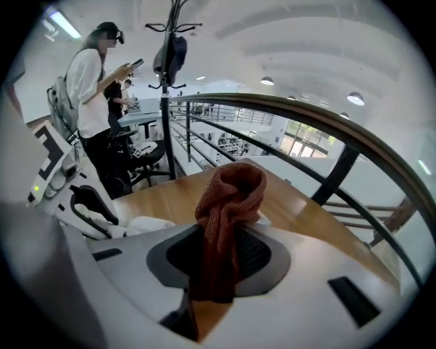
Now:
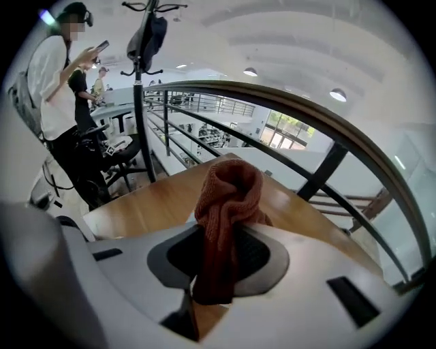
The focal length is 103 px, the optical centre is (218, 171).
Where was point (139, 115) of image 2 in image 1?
[166, 124]
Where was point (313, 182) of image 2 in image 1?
[326, 186]
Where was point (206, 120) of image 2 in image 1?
[225, 129]
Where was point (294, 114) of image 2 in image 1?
[307, 121]
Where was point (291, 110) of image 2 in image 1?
[304, 117]
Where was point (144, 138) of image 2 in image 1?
[169, 145]
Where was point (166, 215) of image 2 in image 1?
[189, 204]
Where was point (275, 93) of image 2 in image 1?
[287, 102]
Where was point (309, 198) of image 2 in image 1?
[324, 203]
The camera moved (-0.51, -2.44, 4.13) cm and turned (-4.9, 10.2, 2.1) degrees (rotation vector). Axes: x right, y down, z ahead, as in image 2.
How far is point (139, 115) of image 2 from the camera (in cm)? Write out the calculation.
In image 1: (166, 124)
Lens distortion: too large to triangulate
Estimated depth ~ 43.4 cm
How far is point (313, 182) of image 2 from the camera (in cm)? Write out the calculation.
In image 1: (326, 186)
Lens distortion: too large to triangulate
Estimated depth ~ 31.3 cm
